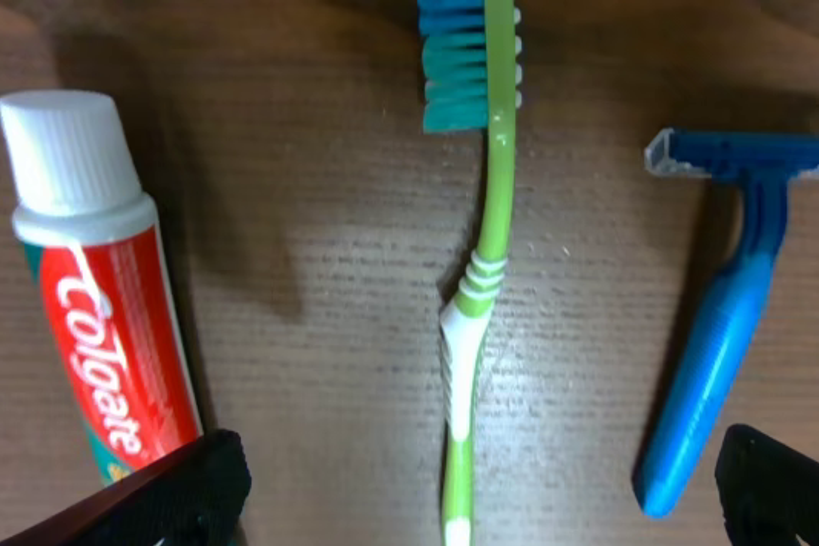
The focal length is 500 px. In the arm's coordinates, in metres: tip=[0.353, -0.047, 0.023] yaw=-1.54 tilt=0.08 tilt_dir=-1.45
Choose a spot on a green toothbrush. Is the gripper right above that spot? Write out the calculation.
Green toothbrush: pixel (479, 292)
Going straight down, the gripper lands at: (458, 377)
Offset right in the image ≈ 0.005 m
Offset up in the image ≈ 0.022 m
Image right, in the arm's axes = (cos(yaw), sin(yaw)) = (cos(-1.54), sin(-1.54)) = (0.031, -1.000)
Image up, in the arm's axes = (-sin(yaw), cos(yaw)) = (1.000, 0.031)
Move = offset right · image right + offset up · image up = 0.005 · (0.031, -1.000) + 0.022 · (1.000, 0.031) = (0.022, -0.004) m
Goal = tip + move = (0.353, -0.047) + (0.022, -0.004) = (0.375, -0.051) m
Length of the move = √(0.022² + (-0.004)²) = 0.022 m
Lined up (within 0.02 m)? 0.022 ≥ 0.02, so no
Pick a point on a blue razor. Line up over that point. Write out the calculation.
Blue razor: pixel (724, 353)
Going straight down, the gripper lands at: (458, 377)
Offset right in the image ≈ 0.059 m
Offset up in the image ≈ 0.008 m
Image right, in the arm's axes = (cos(yaw), sin(yaw)) = (cos(-1.54), sin(-1.54)) = (0.031, -1.000)
Image up, in the arm's axes = (-sin(yaw), cos(yaw)) = (1.000, 0.031)
Move = offset right · image right + offset up · image up = 0.059 · (0.031, -1.000) + 0.008 · (1.000, 0.031) = (0.010, -0.059) m
Goal = tip + move = (0.353, -0.047) + (0.010, -0.059) = (0.363, -0.106) m
Length of the move = √(0.010² + (-0.059)²) = 0.060 m
Already lined up (within 0.02 m)? 0.060 ≥ 0.02, so no
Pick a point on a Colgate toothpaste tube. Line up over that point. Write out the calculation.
Colgate toothpaste tube: pixel (94, 292)
Going straight down, the gripper lands at: (458, 377)
Offset right in the image ≈ -0.067 m
Offset up in the image ≈ 0.029 m
Image right, in the arm's axes = (cos(yaw), sin(yaw)) = (cos(-1.54), sin(-1.54)) = (0.031, -1.000)
Image up, in the arm's axes = (-sin(yaw), cos(yaw)) = (1.000, 0.031)
Move = offset right · image right + offset up · image up = -0.067 · (0.031, -1.000) + 0.029 · (1.000, 0.031) = (0.027, 0.068) m
Goal = tip + move = (0.353, -0.047) + (0.027, 0.068) = (0.380, 0.021) m
Length of the move = √(0.027² + 0.068²) = 0.073 m
Already lined up (within 0.02 m)? 0.073 ≥ 0.02, so no
